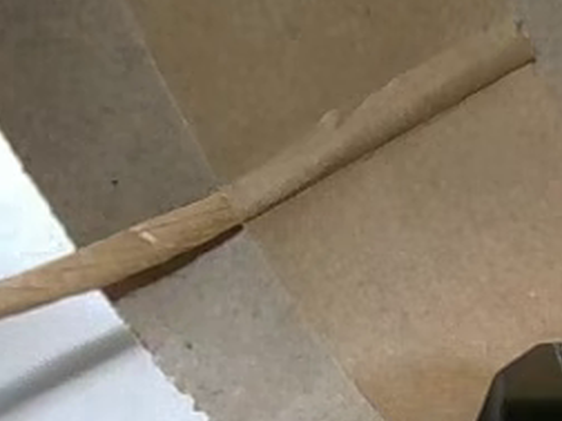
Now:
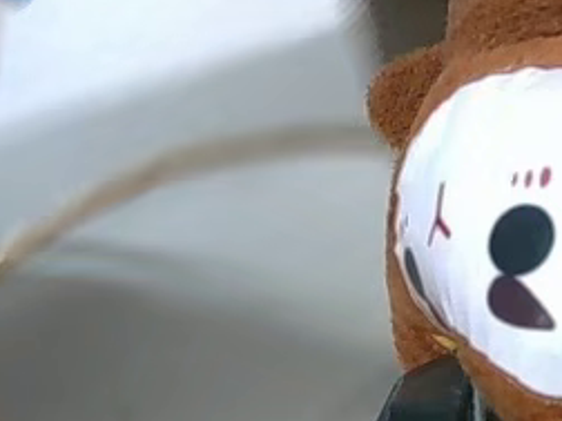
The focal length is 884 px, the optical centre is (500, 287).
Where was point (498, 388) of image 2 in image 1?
moved
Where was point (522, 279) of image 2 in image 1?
moved
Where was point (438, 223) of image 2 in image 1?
moved
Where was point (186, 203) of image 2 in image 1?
out of view
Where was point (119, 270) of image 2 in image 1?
out of view
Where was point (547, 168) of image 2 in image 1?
moved
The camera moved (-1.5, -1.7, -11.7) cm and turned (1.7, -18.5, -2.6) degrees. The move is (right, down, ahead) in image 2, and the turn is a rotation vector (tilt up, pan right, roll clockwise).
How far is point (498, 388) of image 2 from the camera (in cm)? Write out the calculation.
Match in image 1: it moved, so can't triangulate
Estimated depth ≈ 7.3 cm
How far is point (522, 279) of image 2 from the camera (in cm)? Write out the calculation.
Match in image 1: it moved, so can't triangulate
Estimated depth ≈ 7.0 cm
